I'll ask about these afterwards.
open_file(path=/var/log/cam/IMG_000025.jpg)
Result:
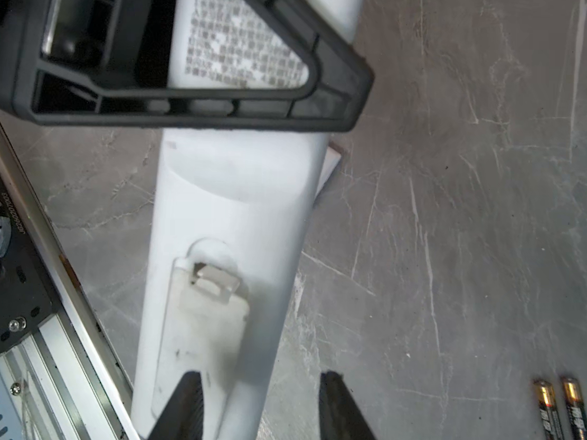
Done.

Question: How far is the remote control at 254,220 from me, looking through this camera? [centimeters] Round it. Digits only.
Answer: 10

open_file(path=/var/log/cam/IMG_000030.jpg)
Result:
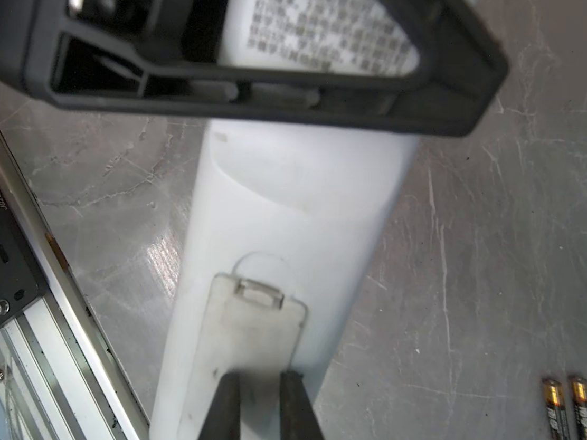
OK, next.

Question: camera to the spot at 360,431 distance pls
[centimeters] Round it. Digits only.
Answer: 28

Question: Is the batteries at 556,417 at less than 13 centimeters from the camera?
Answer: no

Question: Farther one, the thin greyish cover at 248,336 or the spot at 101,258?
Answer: spot at 101,258

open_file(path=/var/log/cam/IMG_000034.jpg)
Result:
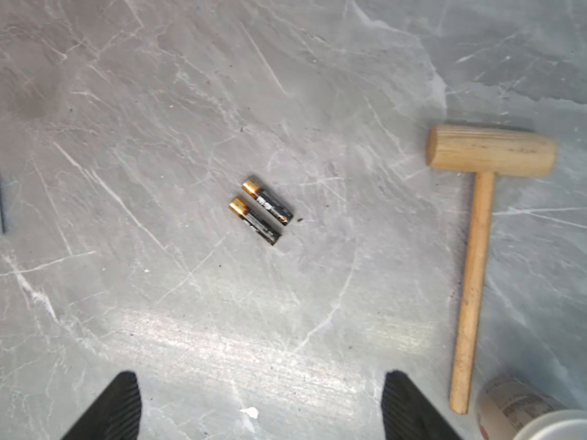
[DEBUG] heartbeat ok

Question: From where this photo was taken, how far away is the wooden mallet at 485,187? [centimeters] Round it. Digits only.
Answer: 24

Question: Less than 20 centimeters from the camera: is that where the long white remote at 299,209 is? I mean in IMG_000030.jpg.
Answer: yes

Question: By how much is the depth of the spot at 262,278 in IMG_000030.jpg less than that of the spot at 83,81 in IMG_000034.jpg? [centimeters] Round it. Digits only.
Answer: 18

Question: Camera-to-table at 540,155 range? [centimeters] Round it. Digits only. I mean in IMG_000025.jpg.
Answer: 28

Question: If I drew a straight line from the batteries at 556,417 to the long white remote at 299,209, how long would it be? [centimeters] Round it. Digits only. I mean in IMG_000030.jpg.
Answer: 28

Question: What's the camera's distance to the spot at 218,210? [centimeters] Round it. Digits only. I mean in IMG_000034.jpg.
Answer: 27

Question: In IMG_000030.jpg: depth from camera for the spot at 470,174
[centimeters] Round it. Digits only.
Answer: 27

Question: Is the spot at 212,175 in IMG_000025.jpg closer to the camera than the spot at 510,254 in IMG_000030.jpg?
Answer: yes

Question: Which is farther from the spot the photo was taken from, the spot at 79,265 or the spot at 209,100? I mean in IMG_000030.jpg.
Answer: spot at 79,265

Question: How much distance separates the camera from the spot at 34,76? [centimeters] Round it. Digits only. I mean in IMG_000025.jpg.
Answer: 7

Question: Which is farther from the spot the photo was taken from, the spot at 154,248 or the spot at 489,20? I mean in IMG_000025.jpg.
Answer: spot at 489,20

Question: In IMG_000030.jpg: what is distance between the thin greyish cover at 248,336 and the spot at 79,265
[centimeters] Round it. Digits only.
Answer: 25

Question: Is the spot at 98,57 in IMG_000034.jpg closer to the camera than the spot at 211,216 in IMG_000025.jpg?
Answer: no

